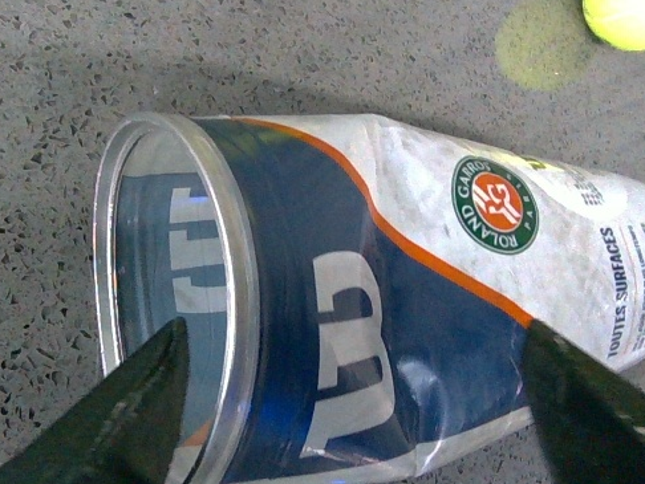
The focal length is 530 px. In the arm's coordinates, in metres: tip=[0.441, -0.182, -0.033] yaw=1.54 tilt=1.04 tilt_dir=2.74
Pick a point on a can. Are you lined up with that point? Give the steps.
Can: pixel (360, 265)
Going straight down, the gripper lands at: (347, 342)
Gap right in the image ≈ 0.005 m
Gap up in the image ≈ 0.016 m
Image right, in the arm's axes = (cos(yaw), sin(yaw)) = (cos(1.54), sin(1.54)) = (0.031, 1.000)
Image up, in the arm's axes = (-sin(yaw), cos(yaw)) = (-1.000, 0.031)
Move = gap right × image right + gap up × image up = 0.005 × (0.031, 1.000) + 0.016 × (-1.000, 0.031) = (-0.016, 0.005) m
Target = tip + move = (0.441, -0.182) + (-0.016, 0.005) = (0.425, -0.177) m
Distance to move = √((-0.016)² + 0.005²) = 0.017 m
Lined up (within 0.02 m)? 0.017 < 0.02, so yes
